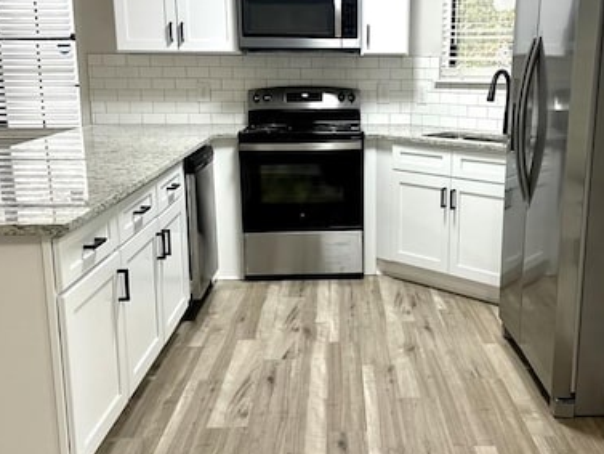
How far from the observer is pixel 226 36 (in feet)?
12.1

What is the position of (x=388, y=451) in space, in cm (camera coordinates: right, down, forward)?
(32, 79, 223)

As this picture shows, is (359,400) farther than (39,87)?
No

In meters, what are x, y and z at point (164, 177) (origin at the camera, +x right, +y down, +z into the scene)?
(-0.63, -0.24, 2.87)

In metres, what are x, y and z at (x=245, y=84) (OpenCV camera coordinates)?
(-0.37, -0.97, 4.08)

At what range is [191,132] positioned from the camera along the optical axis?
3843 millimetres

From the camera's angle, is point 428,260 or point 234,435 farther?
point 428,260

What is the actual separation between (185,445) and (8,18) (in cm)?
318

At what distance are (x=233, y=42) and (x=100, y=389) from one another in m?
2.29

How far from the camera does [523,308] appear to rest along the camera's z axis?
8.97 ft

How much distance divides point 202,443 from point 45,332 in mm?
789

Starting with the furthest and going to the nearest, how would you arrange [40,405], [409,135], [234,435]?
[409,135], [234,435], [40,405]

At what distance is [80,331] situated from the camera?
1985 mm

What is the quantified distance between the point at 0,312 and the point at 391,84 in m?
2.88

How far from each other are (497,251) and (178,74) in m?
2.38

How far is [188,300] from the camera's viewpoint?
3.29m

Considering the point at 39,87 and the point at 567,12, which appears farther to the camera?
the point at 39,87

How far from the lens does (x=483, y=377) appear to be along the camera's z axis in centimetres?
270

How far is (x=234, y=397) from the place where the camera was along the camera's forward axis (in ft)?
8.68

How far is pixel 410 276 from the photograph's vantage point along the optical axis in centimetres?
384

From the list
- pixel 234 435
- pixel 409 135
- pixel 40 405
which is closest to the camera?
pixel 40 405

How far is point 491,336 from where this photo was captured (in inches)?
122

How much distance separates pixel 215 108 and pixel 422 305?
6.25 feet
